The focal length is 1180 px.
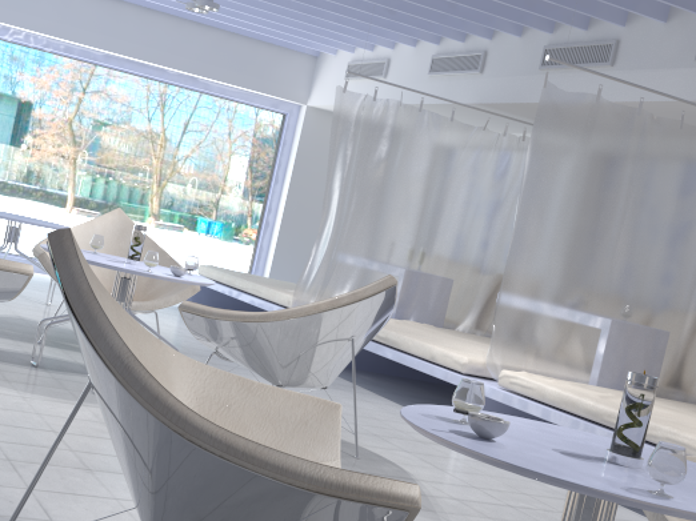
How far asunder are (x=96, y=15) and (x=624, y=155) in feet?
17.5

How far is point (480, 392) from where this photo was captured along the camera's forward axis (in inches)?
97.2

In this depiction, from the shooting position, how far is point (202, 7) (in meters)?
8.34

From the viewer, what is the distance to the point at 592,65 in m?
7.38

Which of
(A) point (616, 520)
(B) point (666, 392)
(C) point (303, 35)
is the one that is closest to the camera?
(A) point (616, 520)

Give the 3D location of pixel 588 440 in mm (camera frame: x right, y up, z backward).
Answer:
(536, -404, -2697)

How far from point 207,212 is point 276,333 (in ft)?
26.2

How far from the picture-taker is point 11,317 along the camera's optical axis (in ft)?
22.0

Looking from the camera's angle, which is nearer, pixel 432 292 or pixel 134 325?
pixel 134 325

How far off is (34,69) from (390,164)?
4908 mm

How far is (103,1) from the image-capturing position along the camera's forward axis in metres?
9.99

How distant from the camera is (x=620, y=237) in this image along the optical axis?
640cm

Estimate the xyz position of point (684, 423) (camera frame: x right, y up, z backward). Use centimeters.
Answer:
(145, -70, -524)

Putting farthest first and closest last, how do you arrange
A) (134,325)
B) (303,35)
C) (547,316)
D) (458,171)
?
(303,35) → (458,171) → (547,316) → (134,325)

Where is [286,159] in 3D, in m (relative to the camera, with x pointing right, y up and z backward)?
(-0.58, 0.95, -11.09)

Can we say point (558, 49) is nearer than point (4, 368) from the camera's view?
No

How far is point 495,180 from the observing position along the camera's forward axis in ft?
28.3

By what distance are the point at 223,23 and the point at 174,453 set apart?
29.0 feet

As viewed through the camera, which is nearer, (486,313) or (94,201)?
(486,313)

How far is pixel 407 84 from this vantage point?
370 inches

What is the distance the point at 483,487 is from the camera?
15.9 feet

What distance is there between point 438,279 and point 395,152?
39.1 inches

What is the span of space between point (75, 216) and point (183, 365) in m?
9.47
